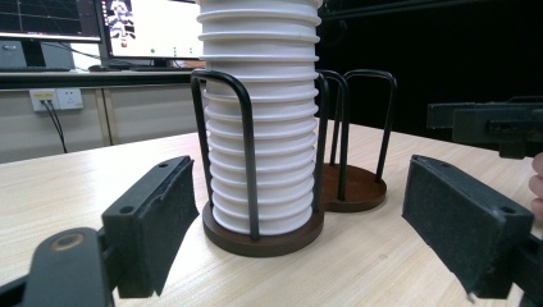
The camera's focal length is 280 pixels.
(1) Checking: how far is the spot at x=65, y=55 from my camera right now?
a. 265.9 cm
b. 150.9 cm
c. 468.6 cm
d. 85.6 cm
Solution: b
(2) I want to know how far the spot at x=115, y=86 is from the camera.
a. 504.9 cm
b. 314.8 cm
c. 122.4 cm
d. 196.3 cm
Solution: c
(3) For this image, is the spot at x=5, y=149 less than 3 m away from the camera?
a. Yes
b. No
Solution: a
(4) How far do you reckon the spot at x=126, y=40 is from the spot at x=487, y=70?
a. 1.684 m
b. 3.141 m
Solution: a
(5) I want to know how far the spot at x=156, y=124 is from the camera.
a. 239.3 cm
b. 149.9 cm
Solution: b
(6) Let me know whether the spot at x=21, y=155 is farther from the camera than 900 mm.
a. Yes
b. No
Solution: a
